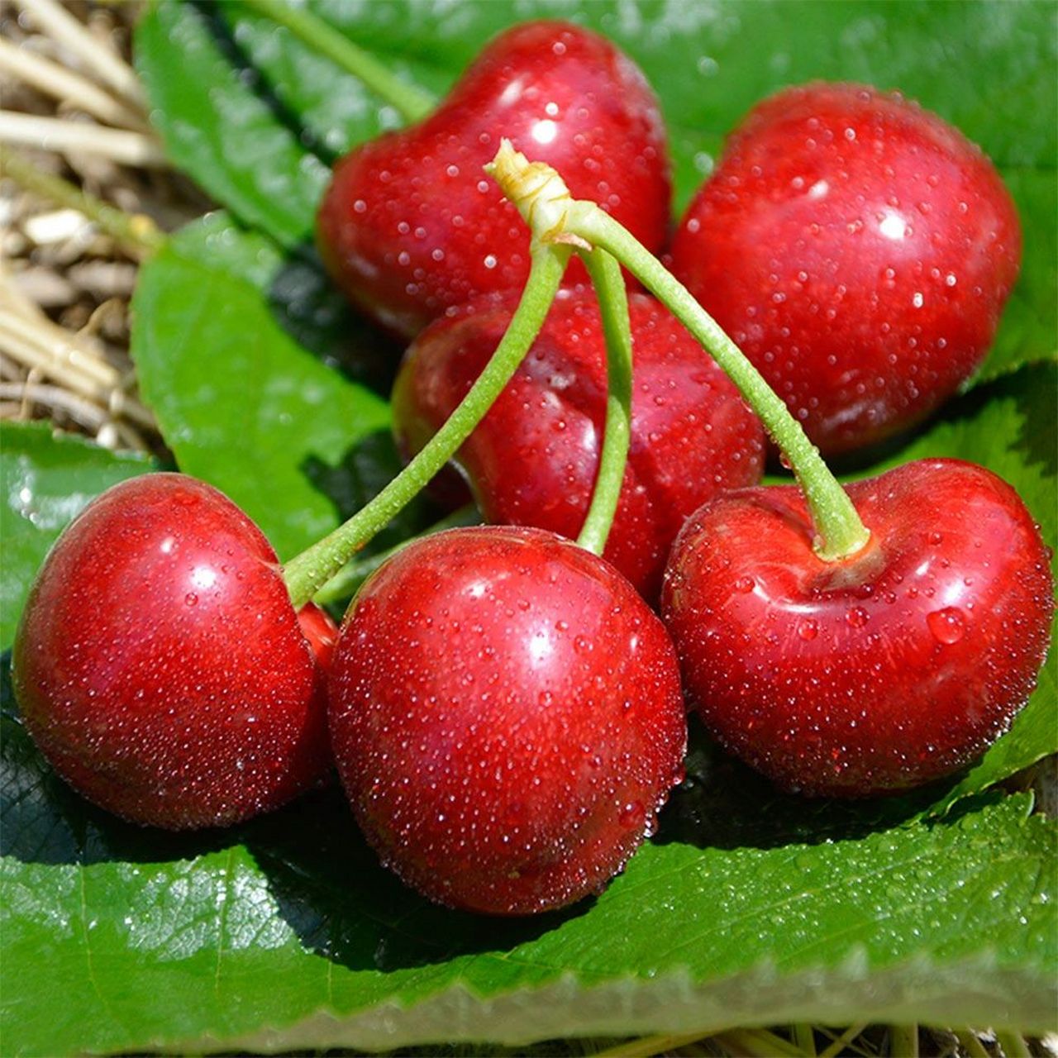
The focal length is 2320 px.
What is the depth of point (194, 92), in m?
0.20
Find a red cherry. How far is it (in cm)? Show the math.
Position in the image: (503, 720)
Edges: (469, 529), (542, 910)
Size in the image = √((542 - 469)² + (910 - 529)²) = 388 px
Real size ≈ 2.5 cm
Distance = focal length × real size / size in the image = 2320 × 2.5 / 388 = 14.9 cm
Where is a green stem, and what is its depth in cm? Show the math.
Position in the image: (442, 440)
Edges: (297, 608), (569, 253)
Size in the image = √((569 - 297)² + (608 - 253)²) = 447 px
Real size ≈ 3.0 cm
Distance = focal length × real size / size in the image = 2320 × 3.0 / 447 = 15.6 cm
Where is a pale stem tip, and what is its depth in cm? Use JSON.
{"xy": [531, 189], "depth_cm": 15.6}
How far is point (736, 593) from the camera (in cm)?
15.1
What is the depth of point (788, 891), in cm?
15.4
